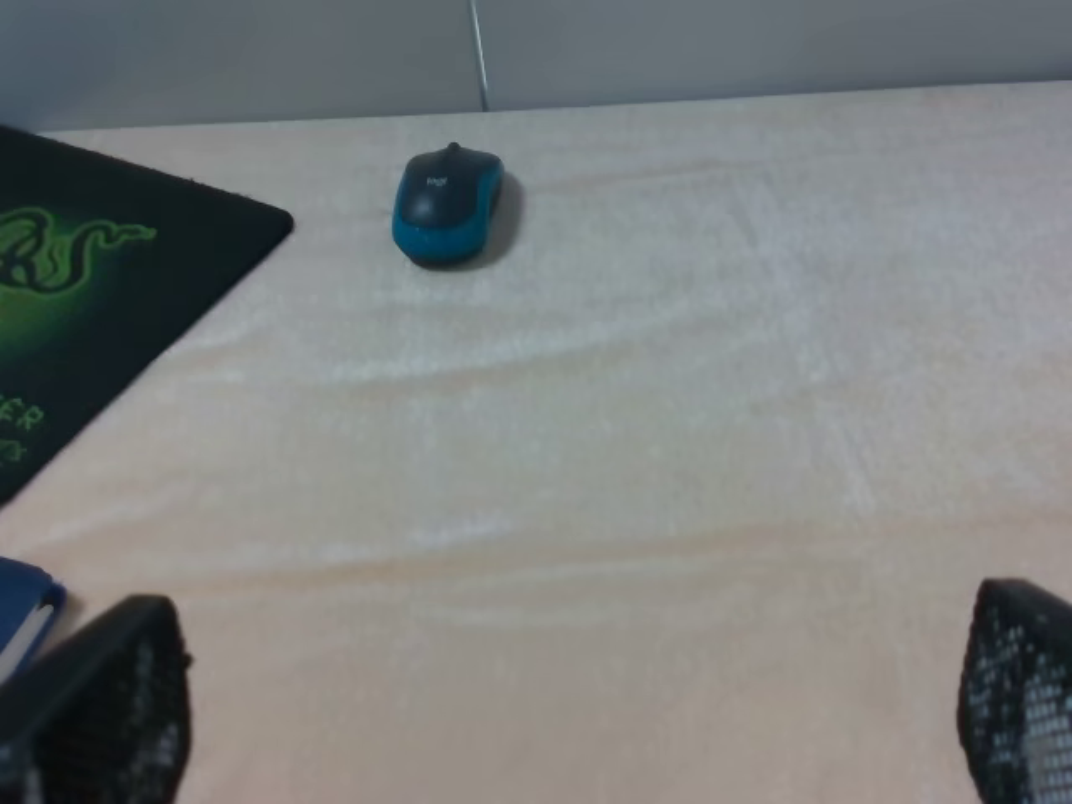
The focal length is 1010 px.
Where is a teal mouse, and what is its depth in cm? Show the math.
Location: (446, 201)
Endpoints: (398, 193), (490, 218)
Span in pixels = √((490 - 398)² + (218 - 193)²) = 95 px
True span ≈ 5.3 cm
Depth = focal length · true span / span in pixels = 1010 · 5.3 / 95 = 56.3 cm
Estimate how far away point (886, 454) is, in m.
0.451
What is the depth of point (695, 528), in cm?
43.2
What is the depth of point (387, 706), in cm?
38.9
